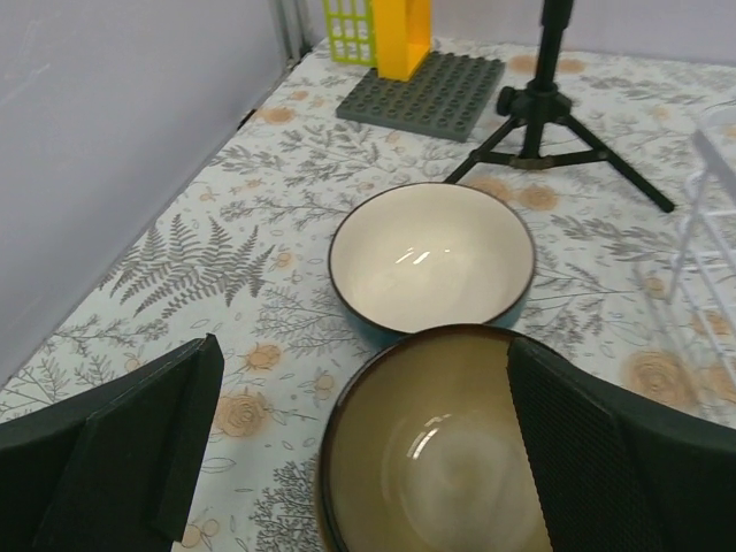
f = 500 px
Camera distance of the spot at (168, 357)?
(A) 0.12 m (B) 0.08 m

(A)

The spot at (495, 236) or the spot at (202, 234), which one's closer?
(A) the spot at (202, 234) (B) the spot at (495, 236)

(B)

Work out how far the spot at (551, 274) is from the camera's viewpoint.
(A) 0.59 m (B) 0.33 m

(B)

